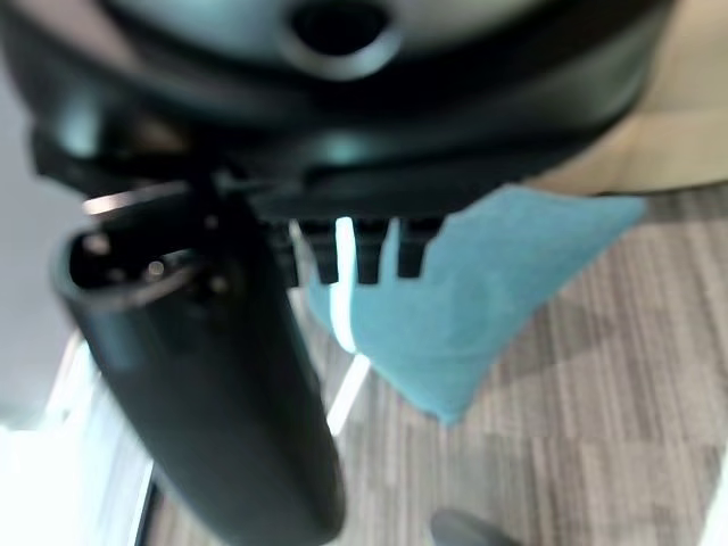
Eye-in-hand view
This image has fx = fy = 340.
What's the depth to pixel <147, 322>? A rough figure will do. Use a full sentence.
From the lens, pixel <147, 322> is about 6 centimetres away.
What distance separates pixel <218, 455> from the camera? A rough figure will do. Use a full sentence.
Pixel <218, 455> appears at a camera distance of 8 centimetres.
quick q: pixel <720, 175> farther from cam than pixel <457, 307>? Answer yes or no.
yes
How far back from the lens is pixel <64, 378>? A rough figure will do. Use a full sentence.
The z-distance from the camera to pixel <64, 378> is 73 centimetres.
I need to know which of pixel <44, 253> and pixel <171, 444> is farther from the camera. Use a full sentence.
Between pixel <44, 253> and pixel <171, 444>, the object deeper in the scene is pixel <44, 253>.
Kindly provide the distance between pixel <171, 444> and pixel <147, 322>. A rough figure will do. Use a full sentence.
The segment joining pixel <171, 444> and pixel <147, 322> has a length of 3 centimetres.
